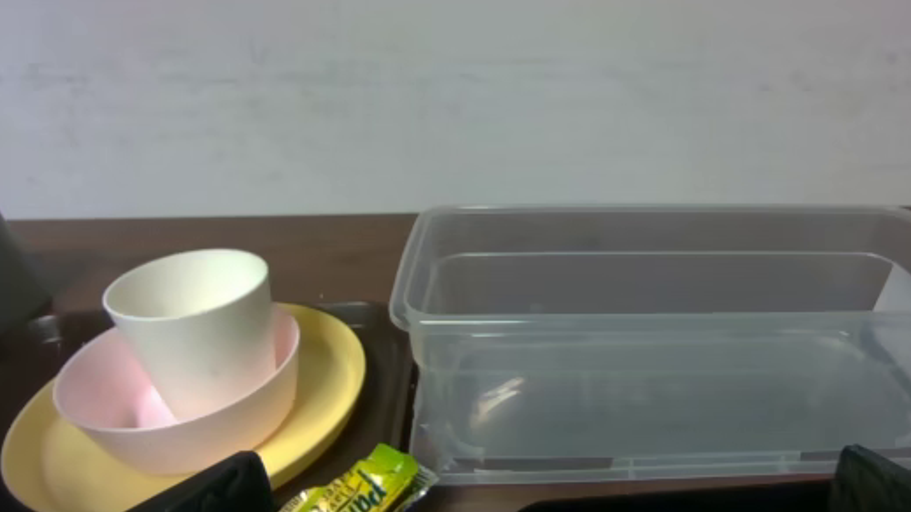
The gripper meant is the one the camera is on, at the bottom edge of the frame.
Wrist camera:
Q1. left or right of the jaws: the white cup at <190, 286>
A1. Left, I think.

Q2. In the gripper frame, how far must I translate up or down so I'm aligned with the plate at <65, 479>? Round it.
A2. The gripper's vertical error to the plate at <65, 479>, expressed in its own frame, is 14 cm down.

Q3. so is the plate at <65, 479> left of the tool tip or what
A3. Yes

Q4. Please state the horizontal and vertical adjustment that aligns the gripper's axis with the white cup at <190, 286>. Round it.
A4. The gripper should go 20 cm left and 6 cm down.

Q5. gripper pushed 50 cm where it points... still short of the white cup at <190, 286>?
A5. No

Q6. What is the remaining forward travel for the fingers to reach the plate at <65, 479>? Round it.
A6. Close to 15 cm.

